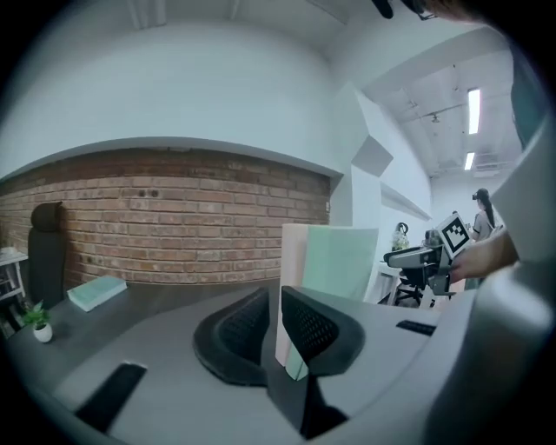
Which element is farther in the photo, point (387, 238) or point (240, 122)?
point (387, 238)

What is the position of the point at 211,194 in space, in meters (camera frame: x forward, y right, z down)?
(0.612, -0.315, -0.144)

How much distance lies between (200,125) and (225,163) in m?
0.23

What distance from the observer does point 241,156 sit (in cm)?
66.1

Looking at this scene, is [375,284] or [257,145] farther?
[375,284]

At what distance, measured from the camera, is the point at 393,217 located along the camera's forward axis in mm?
1424

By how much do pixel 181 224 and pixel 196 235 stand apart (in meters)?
0.09

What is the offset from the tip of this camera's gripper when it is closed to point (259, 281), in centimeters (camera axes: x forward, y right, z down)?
(58.2, -9.3, 27.1)

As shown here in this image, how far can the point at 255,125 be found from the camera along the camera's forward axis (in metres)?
0.55

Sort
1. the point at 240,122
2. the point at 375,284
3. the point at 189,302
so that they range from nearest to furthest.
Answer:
the point at 189,302
the point at 240,122
the point at 375,284

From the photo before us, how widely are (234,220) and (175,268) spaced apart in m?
0.39

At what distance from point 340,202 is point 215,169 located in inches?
31.28

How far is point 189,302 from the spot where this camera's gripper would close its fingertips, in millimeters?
538

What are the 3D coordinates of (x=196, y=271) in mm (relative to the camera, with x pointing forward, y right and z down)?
(581, -390, 244)

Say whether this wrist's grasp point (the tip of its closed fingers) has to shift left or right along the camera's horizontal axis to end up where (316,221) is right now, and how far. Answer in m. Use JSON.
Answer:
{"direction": "right", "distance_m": 0.279}

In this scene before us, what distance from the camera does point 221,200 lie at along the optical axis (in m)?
0.63

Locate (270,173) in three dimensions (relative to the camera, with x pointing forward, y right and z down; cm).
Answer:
(73.3, -2.3, -28.9)

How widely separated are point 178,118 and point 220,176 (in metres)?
0.34

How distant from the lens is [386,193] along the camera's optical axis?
124.3 centimetres

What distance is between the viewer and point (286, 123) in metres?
0.61

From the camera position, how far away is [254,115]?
0.54 meters

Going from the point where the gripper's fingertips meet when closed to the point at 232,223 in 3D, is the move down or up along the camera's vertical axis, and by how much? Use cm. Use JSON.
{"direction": "up", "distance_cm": 5.0}

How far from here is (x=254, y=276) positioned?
0.70 meters

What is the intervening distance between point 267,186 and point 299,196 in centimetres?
22.0

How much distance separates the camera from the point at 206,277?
59.9 cm

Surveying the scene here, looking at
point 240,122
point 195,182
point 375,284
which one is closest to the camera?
point 240,122
